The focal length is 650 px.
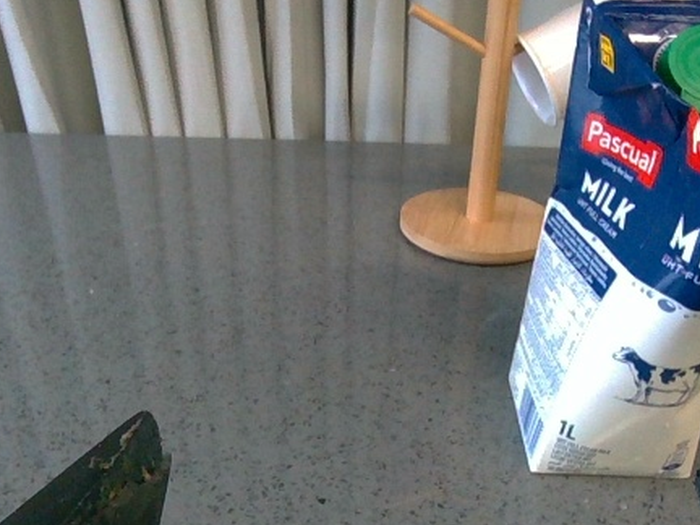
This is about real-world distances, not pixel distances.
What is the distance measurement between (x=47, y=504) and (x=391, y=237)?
0.46 meters

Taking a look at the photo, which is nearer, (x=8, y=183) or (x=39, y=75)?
(x=8, y=183)

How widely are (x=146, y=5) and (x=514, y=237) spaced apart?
0.45 m

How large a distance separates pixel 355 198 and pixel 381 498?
1.174 ft

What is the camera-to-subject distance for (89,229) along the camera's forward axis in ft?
1.73

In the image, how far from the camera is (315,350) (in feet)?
1.25

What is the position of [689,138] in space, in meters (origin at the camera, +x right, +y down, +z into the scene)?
(0.110, -0.040, 0.207)

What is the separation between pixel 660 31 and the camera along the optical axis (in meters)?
0.23

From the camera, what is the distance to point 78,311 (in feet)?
1.36

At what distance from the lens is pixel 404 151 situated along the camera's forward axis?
2.379 ft

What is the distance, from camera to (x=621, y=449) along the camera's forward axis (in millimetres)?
274

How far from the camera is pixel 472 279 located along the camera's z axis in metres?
0.46

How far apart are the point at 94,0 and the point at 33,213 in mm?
254

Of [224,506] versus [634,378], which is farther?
[224,506]

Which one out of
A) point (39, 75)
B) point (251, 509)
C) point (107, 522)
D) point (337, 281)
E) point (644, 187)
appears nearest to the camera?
point (107, 522)

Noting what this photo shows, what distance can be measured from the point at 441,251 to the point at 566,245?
20.2 centimetres

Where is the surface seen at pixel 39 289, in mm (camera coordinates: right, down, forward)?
(-210, 18, 440)

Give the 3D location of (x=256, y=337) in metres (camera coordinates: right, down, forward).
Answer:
(-0.056, 0.046, 0.393)

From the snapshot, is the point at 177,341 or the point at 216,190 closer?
the point at 177,341

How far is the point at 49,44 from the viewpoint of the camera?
719 mm

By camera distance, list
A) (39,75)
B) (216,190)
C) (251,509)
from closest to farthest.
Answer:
(251,509)
(216,190)
(39,75)

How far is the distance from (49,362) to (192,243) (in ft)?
0.54

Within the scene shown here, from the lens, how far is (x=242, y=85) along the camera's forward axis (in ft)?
2.32
